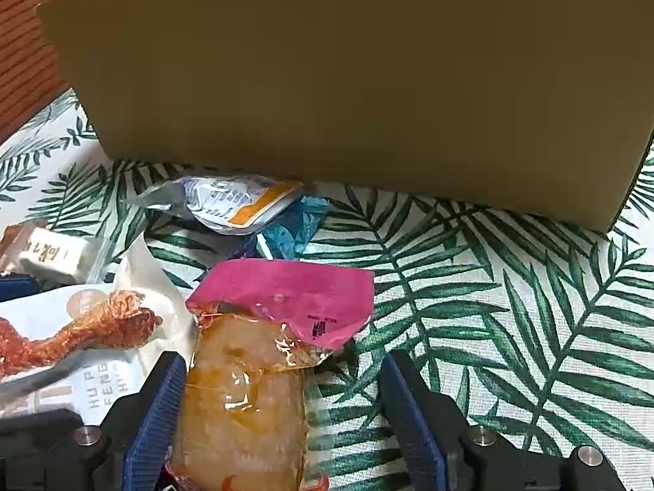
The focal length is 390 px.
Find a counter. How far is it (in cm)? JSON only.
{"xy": [580, 333], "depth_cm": 11.5}
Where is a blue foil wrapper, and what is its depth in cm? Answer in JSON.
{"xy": [293, 231], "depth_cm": 15.9}
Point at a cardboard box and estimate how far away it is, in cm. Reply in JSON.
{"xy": [357, 71], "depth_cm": 13.9}
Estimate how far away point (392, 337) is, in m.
0.133
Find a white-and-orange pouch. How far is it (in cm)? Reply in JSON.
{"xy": [230, 205], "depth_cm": 16.9}
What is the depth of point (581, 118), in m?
0.110
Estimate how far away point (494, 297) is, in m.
0.133
